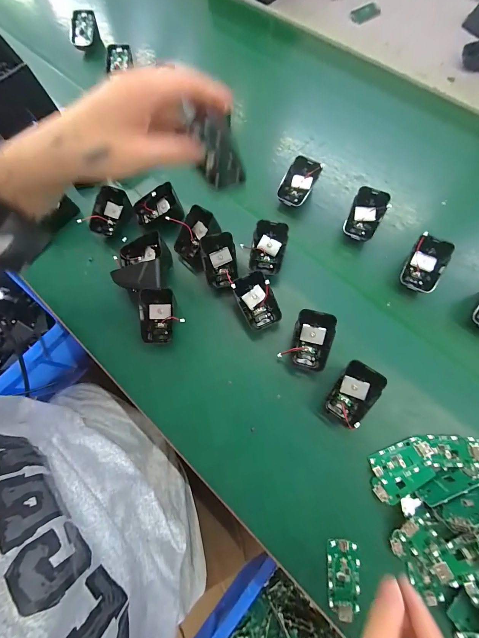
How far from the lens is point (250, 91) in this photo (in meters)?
0.620

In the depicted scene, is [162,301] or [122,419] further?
[122,419]

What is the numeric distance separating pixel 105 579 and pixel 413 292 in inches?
17.69

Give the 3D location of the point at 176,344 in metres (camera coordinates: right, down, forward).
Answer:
(-0.082, 0.034, 0.362)

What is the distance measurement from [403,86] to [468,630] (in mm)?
766

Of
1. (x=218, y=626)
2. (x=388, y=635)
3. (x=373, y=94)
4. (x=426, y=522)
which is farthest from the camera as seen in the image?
(x=373, y=94)

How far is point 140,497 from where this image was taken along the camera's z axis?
33.8cm

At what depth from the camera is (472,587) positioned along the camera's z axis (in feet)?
0.808

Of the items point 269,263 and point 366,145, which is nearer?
point 269,263

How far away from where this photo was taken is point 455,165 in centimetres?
47.6

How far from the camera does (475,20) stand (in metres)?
0.531

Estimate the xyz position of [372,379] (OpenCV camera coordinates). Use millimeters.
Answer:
(145, 66, 296)

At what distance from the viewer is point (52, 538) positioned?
19.8 cm

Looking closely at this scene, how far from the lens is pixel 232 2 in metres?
0.638

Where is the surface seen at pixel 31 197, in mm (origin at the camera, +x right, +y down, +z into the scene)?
(-175, -103, 237)

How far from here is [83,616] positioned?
182 mm

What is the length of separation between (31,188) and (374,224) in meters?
0.392

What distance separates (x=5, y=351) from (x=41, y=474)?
0.406 meters

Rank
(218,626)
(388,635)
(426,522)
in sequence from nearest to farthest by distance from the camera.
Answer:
(388,635)
(426,522)
(218,626)

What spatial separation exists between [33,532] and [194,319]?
24.5 centimetres

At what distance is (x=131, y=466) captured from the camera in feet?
1.161

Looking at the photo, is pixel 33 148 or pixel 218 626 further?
pixel 218 626

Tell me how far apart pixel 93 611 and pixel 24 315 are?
1.718 ft
